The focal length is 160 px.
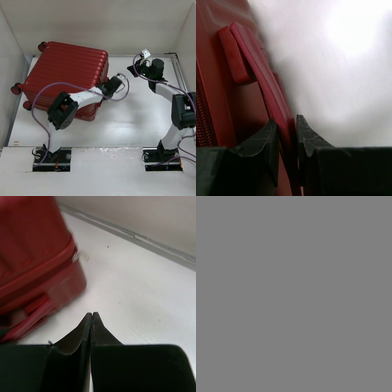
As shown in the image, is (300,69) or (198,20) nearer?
(198,20)

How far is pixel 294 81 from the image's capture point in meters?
0.20

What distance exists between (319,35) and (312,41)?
0.44 inches

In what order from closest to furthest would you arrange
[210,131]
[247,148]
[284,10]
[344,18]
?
1. [247,148]
2. [210,131]
3. [344,18]
4. [284,10]

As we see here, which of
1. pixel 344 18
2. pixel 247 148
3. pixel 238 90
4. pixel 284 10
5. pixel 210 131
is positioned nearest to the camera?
pixel 247 148

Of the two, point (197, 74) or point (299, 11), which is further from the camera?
point (299, 11)

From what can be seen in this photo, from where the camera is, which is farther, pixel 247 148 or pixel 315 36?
pixel 315 36

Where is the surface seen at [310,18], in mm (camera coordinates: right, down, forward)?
(19, -90, 181)

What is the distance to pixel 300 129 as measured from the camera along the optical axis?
0.339 feet

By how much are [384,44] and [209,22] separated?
0.16 meters

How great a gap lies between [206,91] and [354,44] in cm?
14.4

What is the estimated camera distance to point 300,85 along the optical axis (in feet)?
0.65

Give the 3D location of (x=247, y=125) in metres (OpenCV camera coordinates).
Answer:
(-0.037, 0.022, 0.128)

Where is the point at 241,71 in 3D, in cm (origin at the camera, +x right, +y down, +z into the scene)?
(-3.9, -2.0, 12.1)

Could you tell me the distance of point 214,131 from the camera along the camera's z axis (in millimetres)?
104

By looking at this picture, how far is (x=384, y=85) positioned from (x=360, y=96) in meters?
0.03

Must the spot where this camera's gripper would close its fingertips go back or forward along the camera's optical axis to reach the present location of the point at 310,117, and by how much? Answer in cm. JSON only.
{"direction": "forward", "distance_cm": 4.9}

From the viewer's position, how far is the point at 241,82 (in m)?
0.12

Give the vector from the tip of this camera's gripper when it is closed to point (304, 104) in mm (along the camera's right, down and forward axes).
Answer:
(17, -10, 50)

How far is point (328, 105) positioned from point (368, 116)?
44 millimetres

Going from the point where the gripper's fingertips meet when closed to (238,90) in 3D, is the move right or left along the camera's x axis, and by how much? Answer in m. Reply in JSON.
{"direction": "left", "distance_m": 0.040}

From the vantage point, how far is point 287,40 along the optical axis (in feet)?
0.64

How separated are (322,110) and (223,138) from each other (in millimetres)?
117

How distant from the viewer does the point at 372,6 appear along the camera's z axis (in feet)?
0.50

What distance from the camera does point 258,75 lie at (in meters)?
0.12

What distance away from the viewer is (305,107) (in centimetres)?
19.9

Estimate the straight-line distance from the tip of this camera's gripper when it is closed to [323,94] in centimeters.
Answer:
5.9
